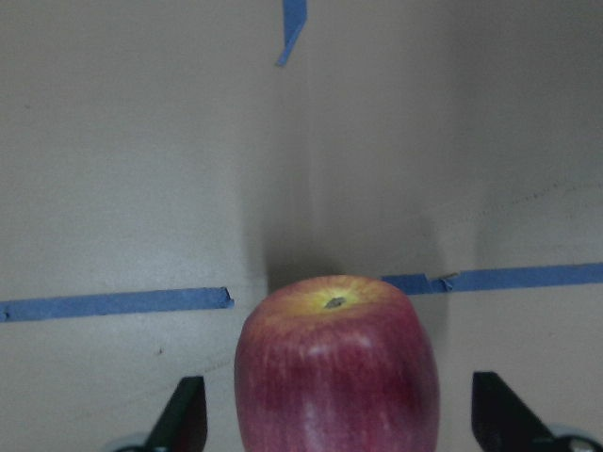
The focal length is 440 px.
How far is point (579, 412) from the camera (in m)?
0.21
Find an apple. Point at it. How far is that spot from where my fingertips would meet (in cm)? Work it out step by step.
Where the fingertips would meet: pixel (336, 386), depth ~ 16.0 cm
Apple: pixel (335, 372), depth ~ 13.4 cm
Ahead = object depth - fingertip depth = 13.4 - 16.0 = -2.6 cm
Right of the fingertips ~ -0.2 cm
Down from the fingertips ~ -1.4 cm
Straight-line distance = sqrt(ahead**2 + right**2 + down**2) = sqrt((-2.6)**2 + (-0.2)**2 + (-1.4)**2) = 3.0 cm
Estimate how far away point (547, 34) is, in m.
0.18
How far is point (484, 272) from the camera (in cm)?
20.1
